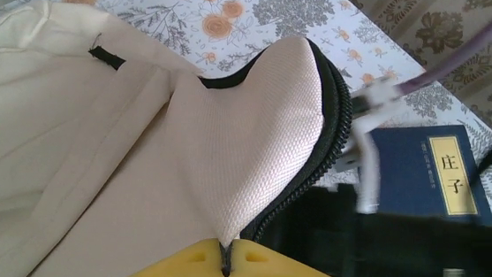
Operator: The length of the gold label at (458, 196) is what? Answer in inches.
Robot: 3.6 in
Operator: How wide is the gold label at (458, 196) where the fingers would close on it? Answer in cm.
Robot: 3.1 cm
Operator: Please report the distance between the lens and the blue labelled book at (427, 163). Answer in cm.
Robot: 40.2 cm
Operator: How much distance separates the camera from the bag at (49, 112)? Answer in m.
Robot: 0.345 m
